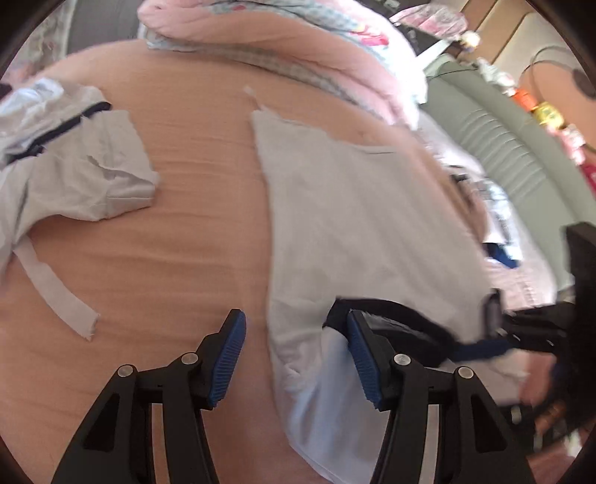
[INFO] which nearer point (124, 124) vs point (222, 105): point (124, 124)
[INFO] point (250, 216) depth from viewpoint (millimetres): 160
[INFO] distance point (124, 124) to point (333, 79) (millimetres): 577
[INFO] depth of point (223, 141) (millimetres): 203
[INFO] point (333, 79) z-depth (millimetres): 503
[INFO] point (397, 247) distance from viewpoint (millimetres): 202
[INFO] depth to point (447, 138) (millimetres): 817
